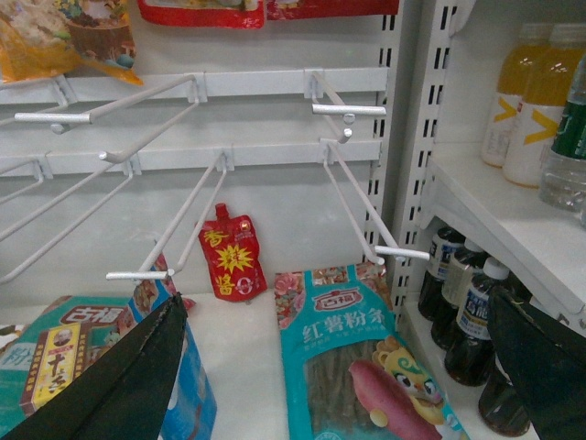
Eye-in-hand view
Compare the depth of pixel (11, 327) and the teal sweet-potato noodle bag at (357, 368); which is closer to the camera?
The teal sweet-potato noodle bag at (357, 368).
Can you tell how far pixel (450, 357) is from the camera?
~0.573 metres.
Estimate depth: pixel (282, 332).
~0.563 metres.
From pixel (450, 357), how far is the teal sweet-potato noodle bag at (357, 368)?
~0.195 metres.
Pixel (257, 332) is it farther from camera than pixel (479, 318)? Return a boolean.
True
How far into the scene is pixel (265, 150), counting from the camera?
~0.520 metres.
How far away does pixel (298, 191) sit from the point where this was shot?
~0.592 metres.
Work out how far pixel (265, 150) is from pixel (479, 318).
~0.377 metres.
